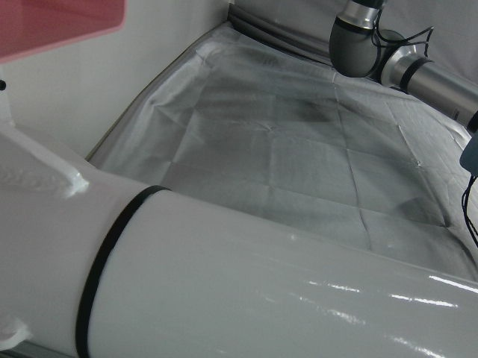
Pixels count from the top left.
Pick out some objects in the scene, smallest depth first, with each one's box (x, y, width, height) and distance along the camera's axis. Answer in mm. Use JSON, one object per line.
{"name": "pink plastic bin", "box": [0, 0, 126, 63], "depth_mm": 301}
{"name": "gray fabric sheet", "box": [91, 25, 386, 255], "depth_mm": 779}

